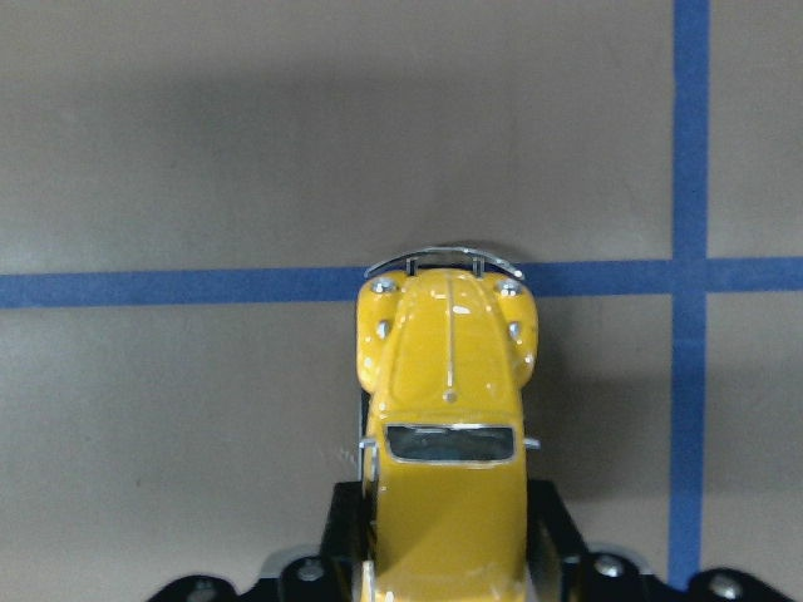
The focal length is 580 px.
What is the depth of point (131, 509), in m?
0.179
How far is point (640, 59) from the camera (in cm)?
16.5
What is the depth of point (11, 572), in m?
0.181
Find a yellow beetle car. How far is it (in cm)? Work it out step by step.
Position in the image: (447, 319)
Edge pixels: (364, 424), (522, 424)
Span in the image = 522 − 364 = 158 px
Physical span ≈ 3.8 cm
Depth = focal length × physical span ÷ span in the image = 580 × 3.8 ÷ 158 = 13.9 cm
